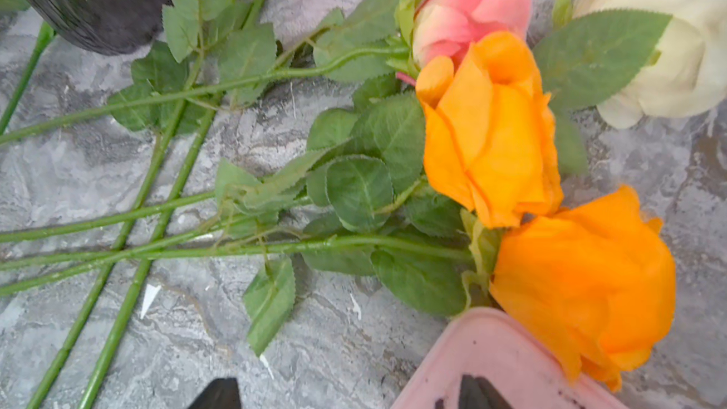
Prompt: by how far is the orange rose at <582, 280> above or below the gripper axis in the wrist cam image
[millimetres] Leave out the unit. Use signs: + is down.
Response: -2

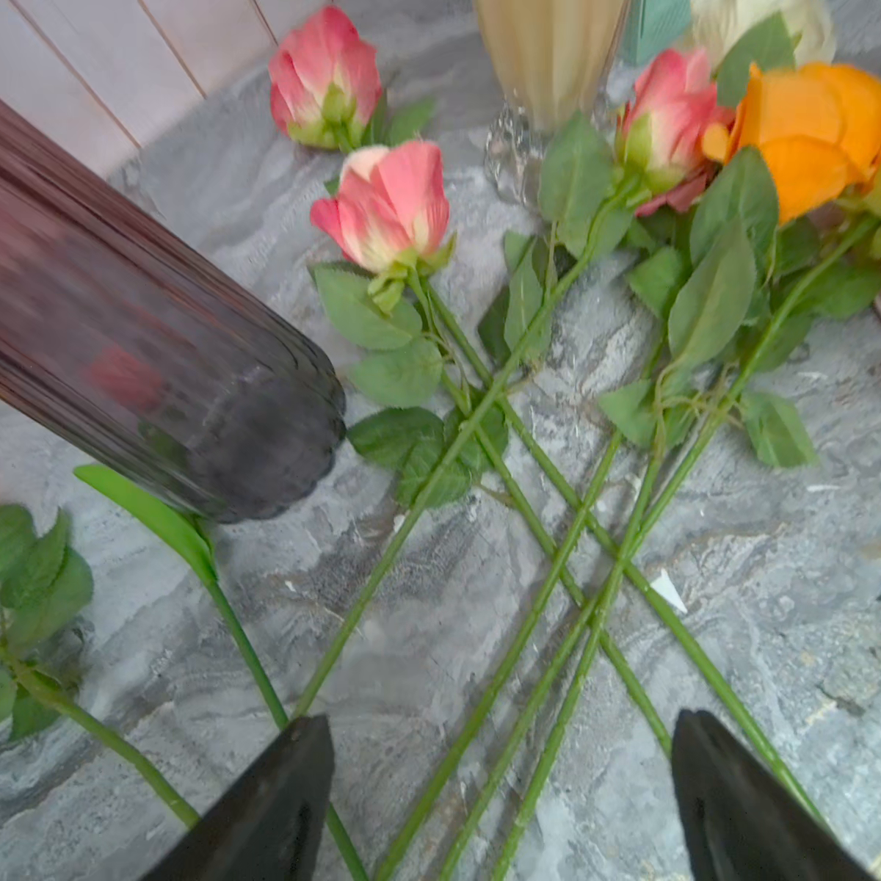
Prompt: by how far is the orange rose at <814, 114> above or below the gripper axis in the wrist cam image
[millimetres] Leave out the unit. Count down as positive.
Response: -112

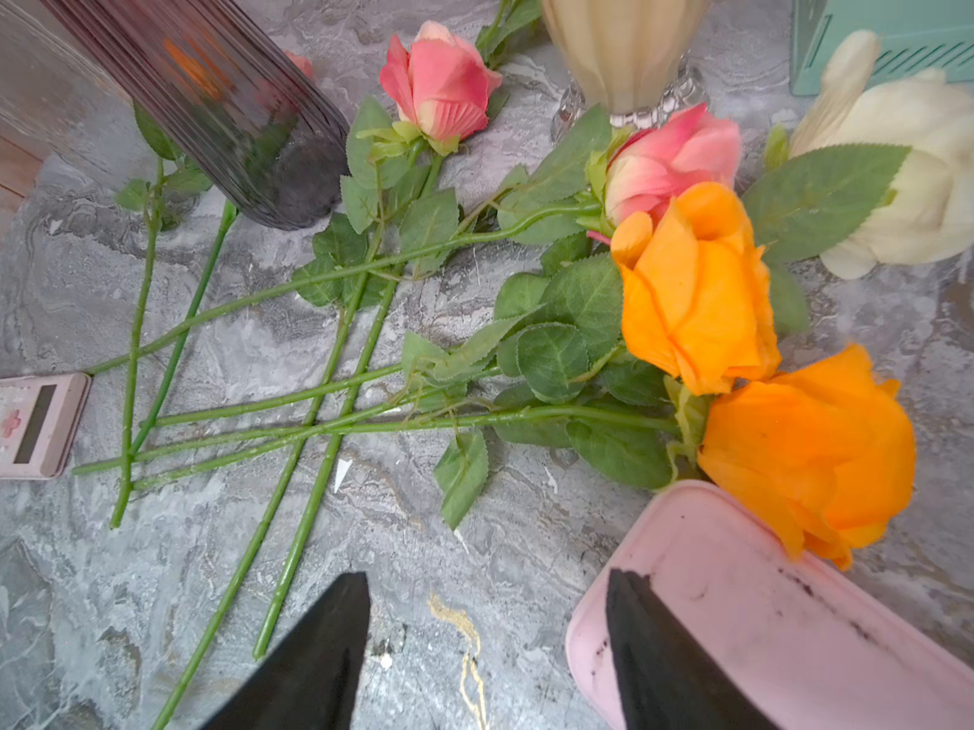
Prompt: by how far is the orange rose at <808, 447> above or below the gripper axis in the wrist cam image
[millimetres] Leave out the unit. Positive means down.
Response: -7

